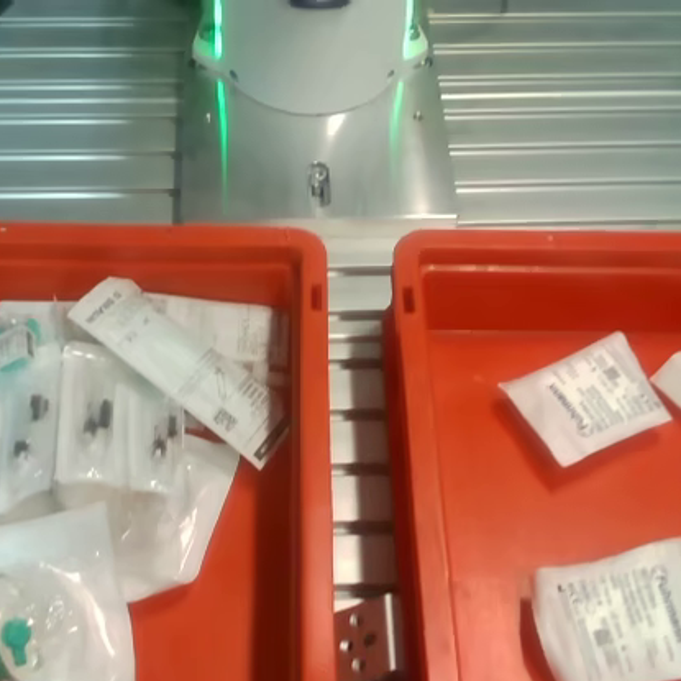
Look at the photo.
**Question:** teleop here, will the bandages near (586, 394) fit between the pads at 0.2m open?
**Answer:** yes

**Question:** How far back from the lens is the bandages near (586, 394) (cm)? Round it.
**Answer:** approx. 62cm

